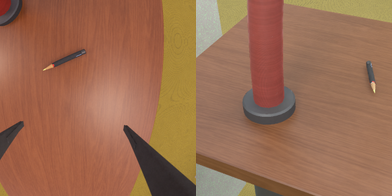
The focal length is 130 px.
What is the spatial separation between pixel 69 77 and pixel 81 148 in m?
0.180

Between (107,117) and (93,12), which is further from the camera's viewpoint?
(107,117)

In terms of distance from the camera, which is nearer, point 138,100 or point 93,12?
point 93,12

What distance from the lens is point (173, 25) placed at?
39.98 inches

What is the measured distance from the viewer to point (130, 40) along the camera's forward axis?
10.19 inches

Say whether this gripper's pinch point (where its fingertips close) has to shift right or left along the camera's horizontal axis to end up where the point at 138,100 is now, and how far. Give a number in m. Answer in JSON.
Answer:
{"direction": "right", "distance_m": 0.118}

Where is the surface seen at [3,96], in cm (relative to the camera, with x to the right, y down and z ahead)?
(-22.5, -0.3, 25.6)

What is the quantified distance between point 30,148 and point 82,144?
144 millimetres

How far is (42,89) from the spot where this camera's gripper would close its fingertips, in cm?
17.9

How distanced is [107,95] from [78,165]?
21.6 centimetres

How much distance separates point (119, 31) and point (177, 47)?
117.5 centimetres

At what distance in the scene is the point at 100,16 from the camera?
237mm

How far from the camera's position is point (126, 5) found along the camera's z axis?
0.235 meters

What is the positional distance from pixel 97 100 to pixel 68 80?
76 mm

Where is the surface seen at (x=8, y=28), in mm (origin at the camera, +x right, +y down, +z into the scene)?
(-195, -158, 215)

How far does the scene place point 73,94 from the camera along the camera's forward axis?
27.6cm

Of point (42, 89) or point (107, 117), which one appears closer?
point (42, 89)

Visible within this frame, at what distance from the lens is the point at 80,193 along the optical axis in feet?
1.226

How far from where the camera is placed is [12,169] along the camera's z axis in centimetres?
31.8

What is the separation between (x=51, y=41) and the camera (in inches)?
9.44

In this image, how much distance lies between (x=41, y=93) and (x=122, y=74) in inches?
7.10

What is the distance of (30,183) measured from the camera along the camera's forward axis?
34.1 cm

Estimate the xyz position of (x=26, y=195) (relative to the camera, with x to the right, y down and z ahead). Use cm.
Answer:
(-27.6, 39.1, 36.2)

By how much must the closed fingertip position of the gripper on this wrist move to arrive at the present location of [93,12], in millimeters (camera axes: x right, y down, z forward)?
(18, -206, 113)
